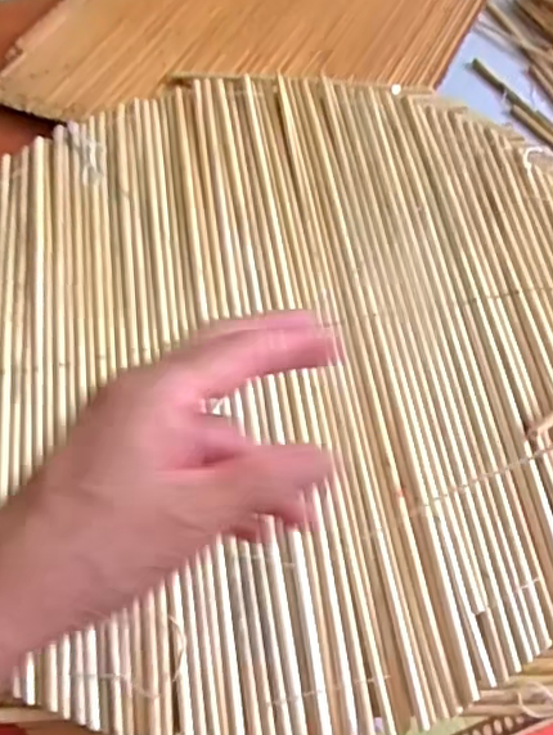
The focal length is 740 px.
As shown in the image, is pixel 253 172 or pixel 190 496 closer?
pixel 190 496

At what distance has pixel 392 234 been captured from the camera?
1.967 feet

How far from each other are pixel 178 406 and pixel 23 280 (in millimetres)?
392

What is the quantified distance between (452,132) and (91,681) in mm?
515

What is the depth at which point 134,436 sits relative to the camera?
244 millimetres

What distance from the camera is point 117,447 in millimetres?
242

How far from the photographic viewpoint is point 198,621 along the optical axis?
46.5cm

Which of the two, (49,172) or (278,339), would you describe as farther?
(49,172)

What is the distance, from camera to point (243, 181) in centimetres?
63.6

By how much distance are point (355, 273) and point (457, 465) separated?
0.176 metres

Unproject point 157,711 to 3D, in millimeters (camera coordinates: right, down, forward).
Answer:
(-71, 205, 439)

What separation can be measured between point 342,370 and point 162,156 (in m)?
0.264

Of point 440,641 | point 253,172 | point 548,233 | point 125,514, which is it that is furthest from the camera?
point 253,172

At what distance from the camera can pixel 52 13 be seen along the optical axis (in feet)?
2.700

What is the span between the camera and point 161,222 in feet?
2.035

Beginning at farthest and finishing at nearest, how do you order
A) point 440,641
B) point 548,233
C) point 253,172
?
point 253,172 → point 548,233 → point 440,641

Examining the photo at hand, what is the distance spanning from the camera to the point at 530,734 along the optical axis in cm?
60.4

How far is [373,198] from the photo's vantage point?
62.1 cm

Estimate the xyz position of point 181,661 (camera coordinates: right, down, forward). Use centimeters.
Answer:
(-5.7, 18.0, 45.0)

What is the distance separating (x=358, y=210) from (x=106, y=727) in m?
0.422

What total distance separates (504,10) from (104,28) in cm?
66.0

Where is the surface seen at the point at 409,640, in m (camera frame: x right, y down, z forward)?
(0.083, 0.170, 0.448)

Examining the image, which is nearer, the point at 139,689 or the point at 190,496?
the point at 190,496
